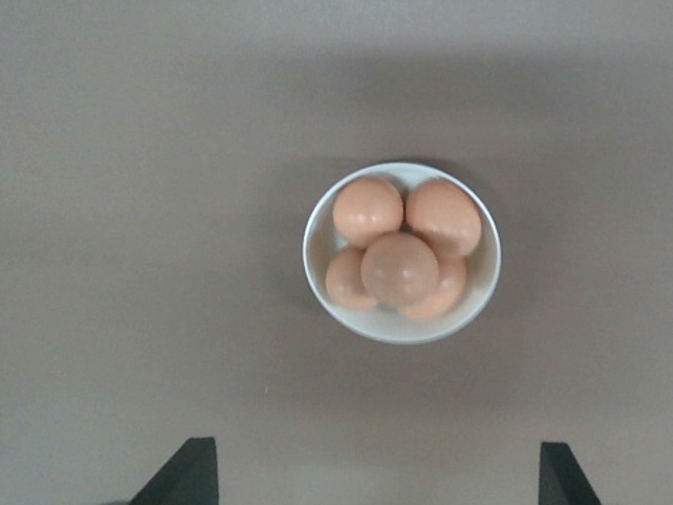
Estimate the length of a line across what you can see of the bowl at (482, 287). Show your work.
Physical size ~ 12.0 cm
Opposite edges: (303, 253), (501, 253)
Size in pixels = 501 - 303 = 198 px
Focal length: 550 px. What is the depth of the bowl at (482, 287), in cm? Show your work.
Distance = focal length * physical size / size in pixels = 550 * 12.0 / 198 = 33.3 cm
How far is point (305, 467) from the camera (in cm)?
46.7
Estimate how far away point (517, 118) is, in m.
0.337
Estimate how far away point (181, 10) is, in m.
0.315
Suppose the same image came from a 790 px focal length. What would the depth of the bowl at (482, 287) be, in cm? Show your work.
Distance = focal length * physical size / size in pixels = 790 * 12.0 / 198 = 47.9 cm
